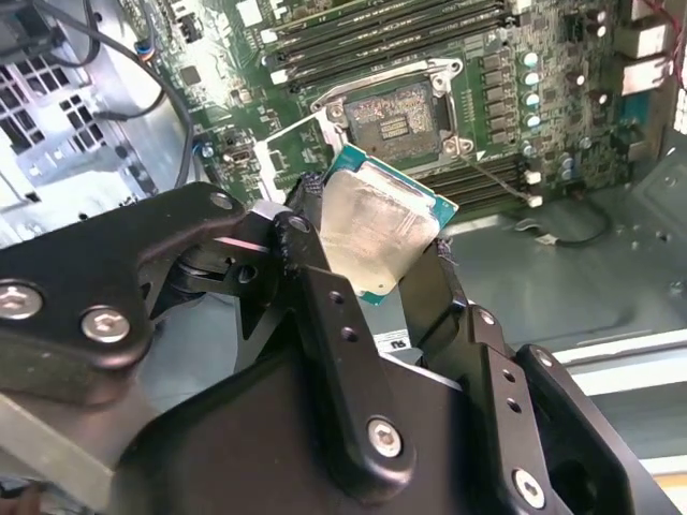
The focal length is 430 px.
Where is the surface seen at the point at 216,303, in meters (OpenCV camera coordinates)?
(-0.105, 0.040, 0.358)

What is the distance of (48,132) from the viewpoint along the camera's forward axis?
0.858ft

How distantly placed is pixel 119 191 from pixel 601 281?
289 mm

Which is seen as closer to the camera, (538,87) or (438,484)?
(438,484)

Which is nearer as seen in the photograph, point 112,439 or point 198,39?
point 112,439

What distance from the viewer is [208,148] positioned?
30.9 centimetres

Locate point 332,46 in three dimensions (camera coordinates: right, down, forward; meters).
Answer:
(-0.006, -0.131, 0.267)

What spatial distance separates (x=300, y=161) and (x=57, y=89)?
6.52 inches

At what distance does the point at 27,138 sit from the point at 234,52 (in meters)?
0.133

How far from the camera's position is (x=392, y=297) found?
0.298 m

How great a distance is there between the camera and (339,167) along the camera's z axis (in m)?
0.136

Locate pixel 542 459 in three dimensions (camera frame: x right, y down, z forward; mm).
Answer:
(36, 36, 75)

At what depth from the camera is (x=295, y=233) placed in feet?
0.357

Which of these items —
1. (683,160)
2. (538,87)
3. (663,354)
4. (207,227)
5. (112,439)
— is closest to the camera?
(112,439)

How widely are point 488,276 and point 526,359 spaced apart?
0.621 ft

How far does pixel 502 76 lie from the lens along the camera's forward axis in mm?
275

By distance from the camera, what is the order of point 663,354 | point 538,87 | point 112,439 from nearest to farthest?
point 112,439, point 663,354, point 538,87

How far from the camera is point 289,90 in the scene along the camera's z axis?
0.924 ft

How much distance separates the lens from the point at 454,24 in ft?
0.849

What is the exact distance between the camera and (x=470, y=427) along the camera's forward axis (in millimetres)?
82

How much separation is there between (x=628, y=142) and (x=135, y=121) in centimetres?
34.5

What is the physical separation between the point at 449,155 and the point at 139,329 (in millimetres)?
277

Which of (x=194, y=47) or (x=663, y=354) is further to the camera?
(x=194, y=47)
